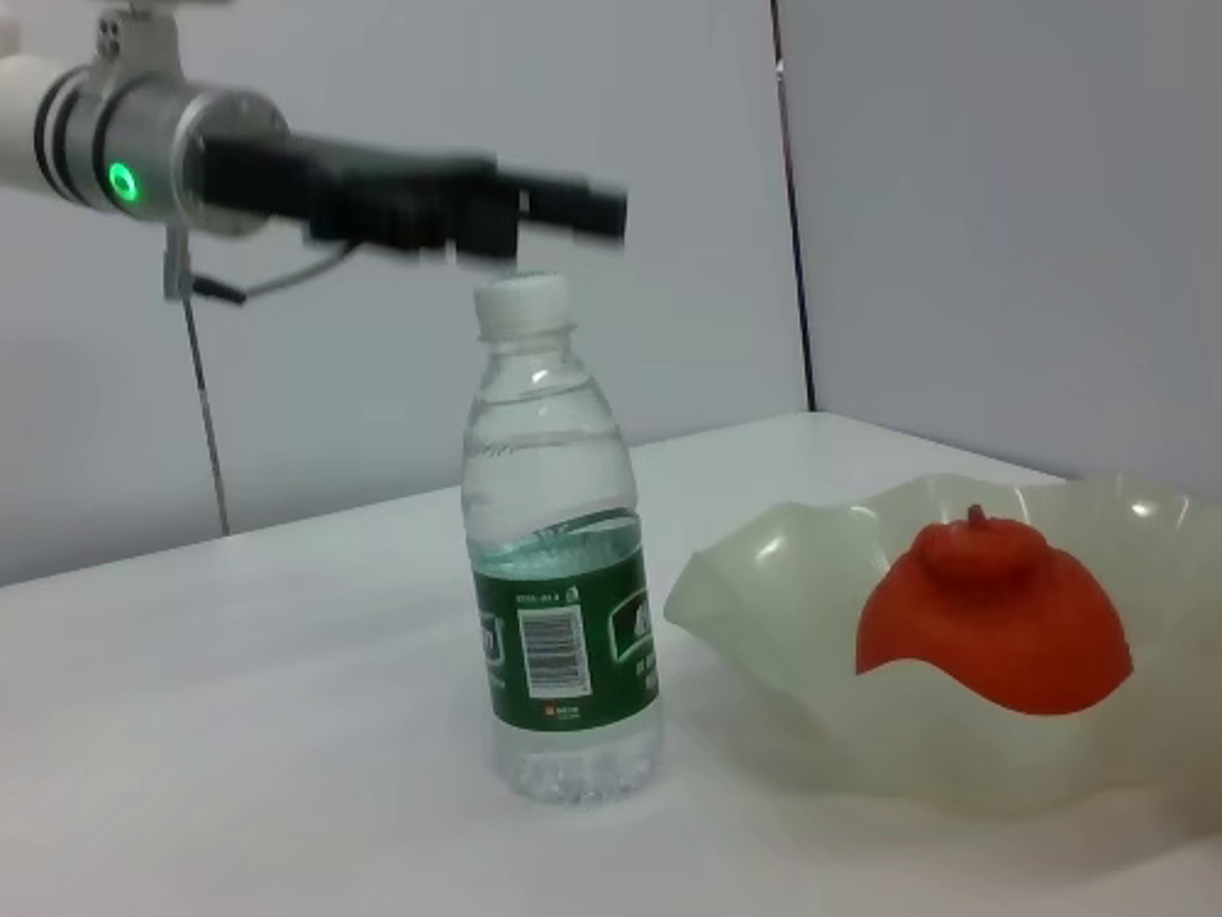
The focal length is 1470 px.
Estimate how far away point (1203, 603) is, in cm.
53.7
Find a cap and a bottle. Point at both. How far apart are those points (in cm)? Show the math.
Cap: at (528, 303), depth ≈ 47.8 cm
Bottle: at (550, 496), depth ≈ 48.2 cm
Offset in the image plane ≈ 6.3 cm
Depth offset = 48.2 − 47.8 = 0.4 cm
Distance = √(offset in the image plane² + depth offset²) = √(6.3² + 0.4²) = 6.3 cm
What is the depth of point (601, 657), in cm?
48.8
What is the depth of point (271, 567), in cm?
82.3
